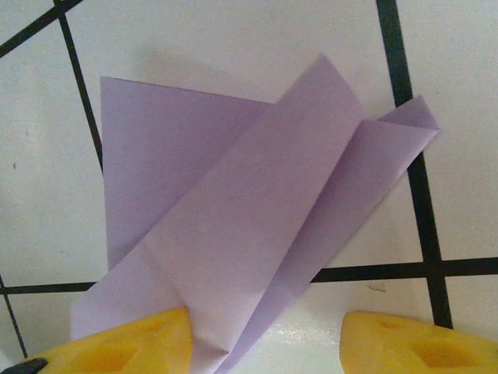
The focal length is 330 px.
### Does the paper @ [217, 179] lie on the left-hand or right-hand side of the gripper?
Left.

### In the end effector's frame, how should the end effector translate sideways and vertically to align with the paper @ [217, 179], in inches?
Left 0.6in; up 1.5in.

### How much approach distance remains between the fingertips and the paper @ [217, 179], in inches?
0.5in.

